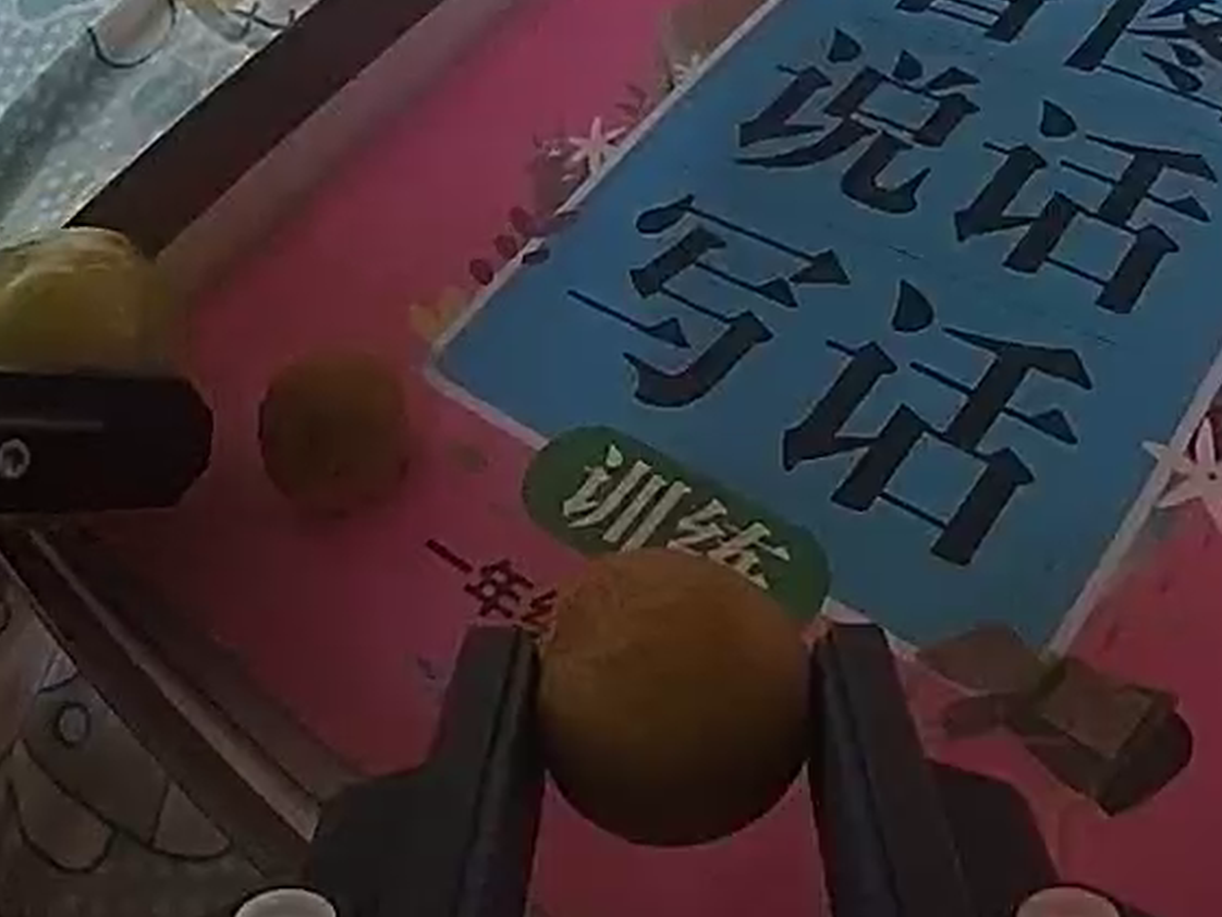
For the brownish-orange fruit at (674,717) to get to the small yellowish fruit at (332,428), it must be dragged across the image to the left.
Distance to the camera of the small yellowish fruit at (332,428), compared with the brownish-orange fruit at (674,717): farther.
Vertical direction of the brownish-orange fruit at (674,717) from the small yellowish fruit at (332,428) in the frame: down
